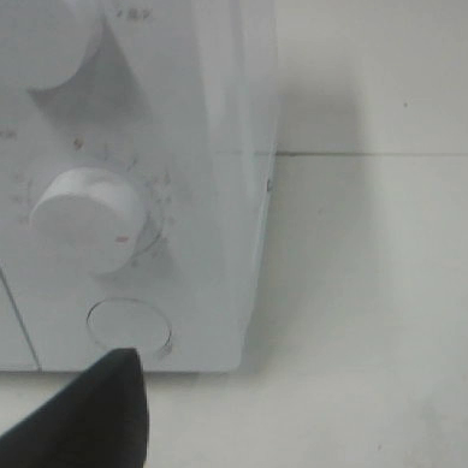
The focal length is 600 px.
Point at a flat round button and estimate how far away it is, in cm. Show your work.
Position in the image: (128, 325)
Opposite edges: (87, 317), (171, 332)
Size in pixels = sqrt((171 - 87)**2 + (332 - 317)**2) = 85 px
True size ~ 3.6 cm
Depth = focal length * true size / size in pixels = 600 * 3.6 / 85 = 25.4 cm
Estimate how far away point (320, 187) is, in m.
0.447
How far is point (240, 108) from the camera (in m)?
0.276
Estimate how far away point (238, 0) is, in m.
0.264
